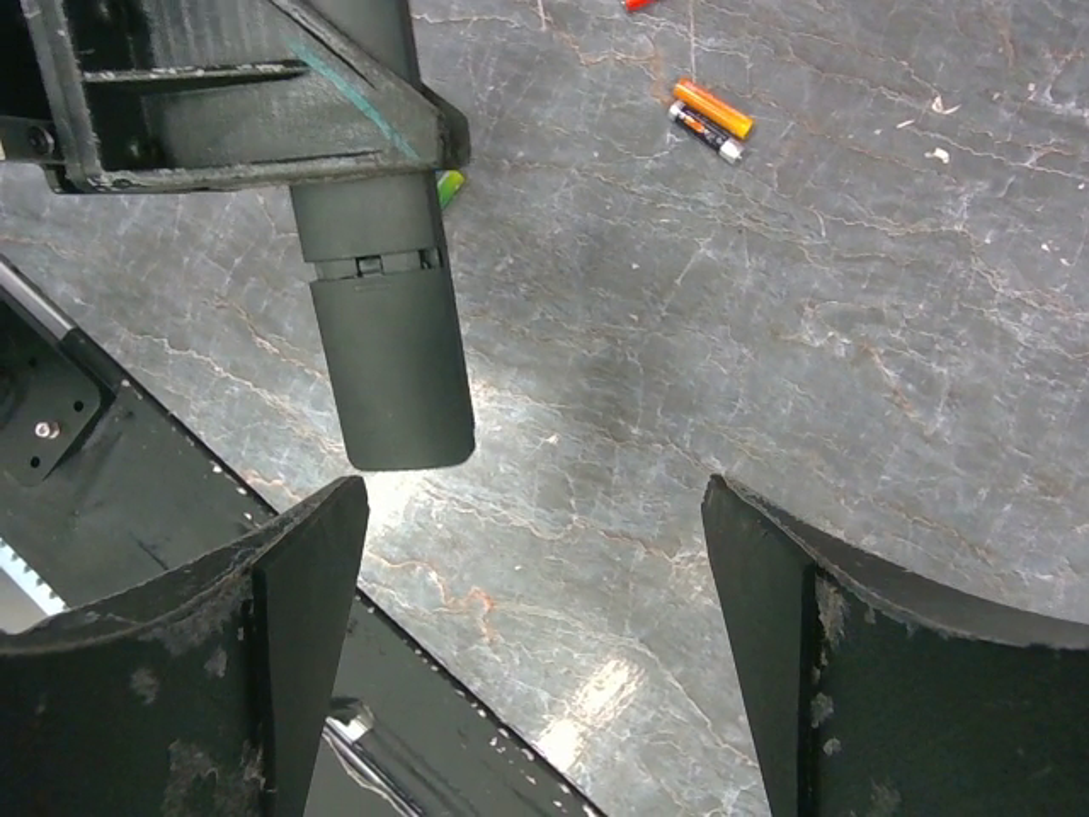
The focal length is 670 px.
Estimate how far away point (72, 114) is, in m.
0.149
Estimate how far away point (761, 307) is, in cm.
32.6
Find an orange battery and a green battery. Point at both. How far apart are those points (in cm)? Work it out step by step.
Orange battery: at (698, 97), depth: about 32.8 cm
Green battery: at (451, 186), depth: about 34.6 cm
Offset across the image: about 13.0 cm
Depth offset = 34.6 - 32.8 = 1.8 cm
Straight-line distance = sqrt(offset across the image^2 + depth offset^2) = sqrt(13.0^2 + 1.8^2) = 13.1 cm
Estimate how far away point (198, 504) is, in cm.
36.0
